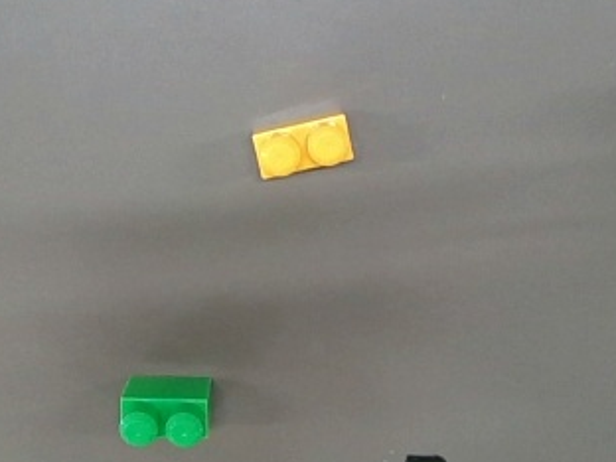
In this image, is the yellow block seen at (314,145) narrower than 1 cm?
nope
How long is the yellow block seen at (314,145) please?
6.1 cm
What is the real-world size of the green two-stud brick seen at (170,407) at its longest?
6.2 cm
